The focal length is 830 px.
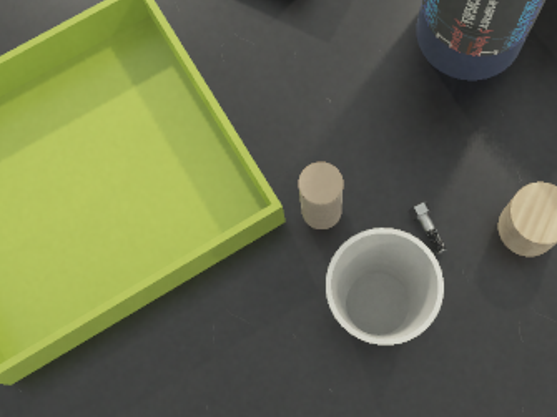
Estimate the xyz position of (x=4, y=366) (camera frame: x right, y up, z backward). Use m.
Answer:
(-0.163, -0.094, -0.505)

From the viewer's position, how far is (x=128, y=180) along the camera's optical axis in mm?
569

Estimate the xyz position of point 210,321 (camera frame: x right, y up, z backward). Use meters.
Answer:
(-0.044, -0.073, -0.545)

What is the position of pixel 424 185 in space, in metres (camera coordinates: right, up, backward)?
(0.099, 0.016, -0.559)

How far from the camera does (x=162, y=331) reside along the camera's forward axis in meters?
0.545

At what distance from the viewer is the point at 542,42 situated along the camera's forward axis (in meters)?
0.581

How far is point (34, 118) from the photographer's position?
585 mm

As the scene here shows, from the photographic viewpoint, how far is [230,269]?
55.3cm

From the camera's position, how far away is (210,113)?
1.897 ft

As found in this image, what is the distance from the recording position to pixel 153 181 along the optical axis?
56.8 cm

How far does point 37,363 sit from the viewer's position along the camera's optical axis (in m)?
0.530

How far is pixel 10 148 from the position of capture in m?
0.580
